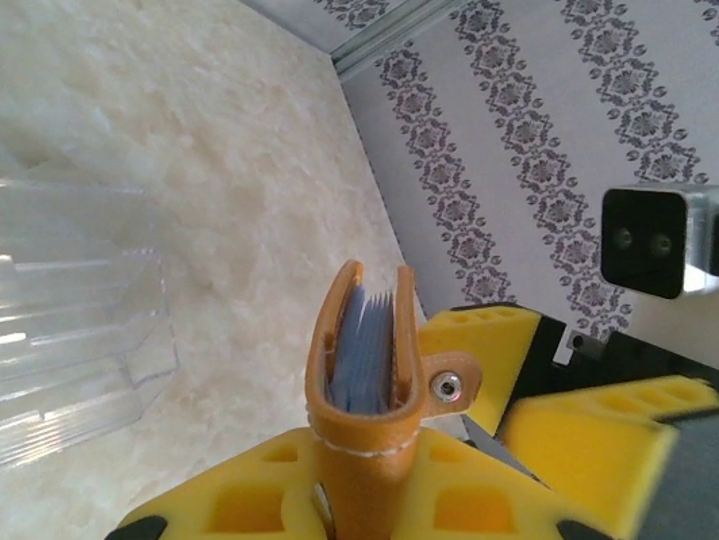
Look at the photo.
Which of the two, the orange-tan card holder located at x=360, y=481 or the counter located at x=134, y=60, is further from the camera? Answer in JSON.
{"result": "counter"}
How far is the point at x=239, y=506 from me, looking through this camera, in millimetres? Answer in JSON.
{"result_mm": 69}
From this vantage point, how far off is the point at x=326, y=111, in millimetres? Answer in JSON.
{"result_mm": 701}
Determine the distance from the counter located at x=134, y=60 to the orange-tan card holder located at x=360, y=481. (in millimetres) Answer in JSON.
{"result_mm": 442}
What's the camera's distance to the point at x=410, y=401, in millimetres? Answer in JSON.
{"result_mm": 65}
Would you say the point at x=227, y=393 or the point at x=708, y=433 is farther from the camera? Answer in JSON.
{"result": "point at x=227, y=393"}
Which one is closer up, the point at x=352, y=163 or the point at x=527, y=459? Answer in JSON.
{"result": "point at x=527, y=459"}
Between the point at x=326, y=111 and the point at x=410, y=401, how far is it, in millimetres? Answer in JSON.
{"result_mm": 677}
